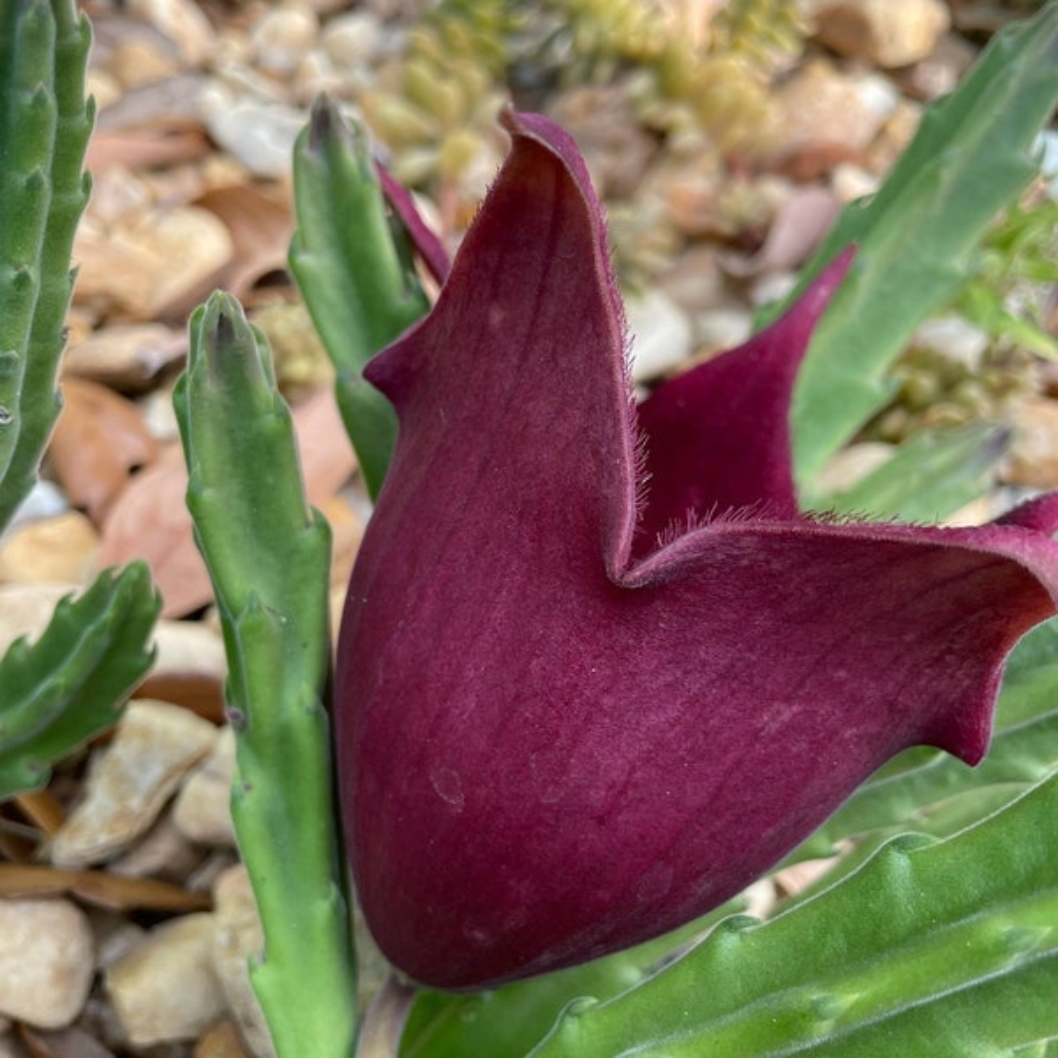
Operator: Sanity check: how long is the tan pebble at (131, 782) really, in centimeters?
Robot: approx. 2.8 centimeters
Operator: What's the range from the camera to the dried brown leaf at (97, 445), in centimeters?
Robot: approx. 34.3 centimeters
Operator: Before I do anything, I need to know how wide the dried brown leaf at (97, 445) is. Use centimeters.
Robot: approx. 2.3 centimeters
